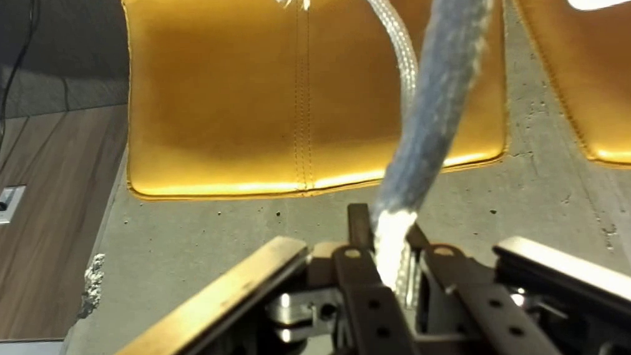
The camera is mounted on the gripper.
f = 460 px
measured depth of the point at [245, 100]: 47 cm
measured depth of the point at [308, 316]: 12 cm
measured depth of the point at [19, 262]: 133 cm
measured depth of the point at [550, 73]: 44 cm
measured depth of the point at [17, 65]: 159 cm
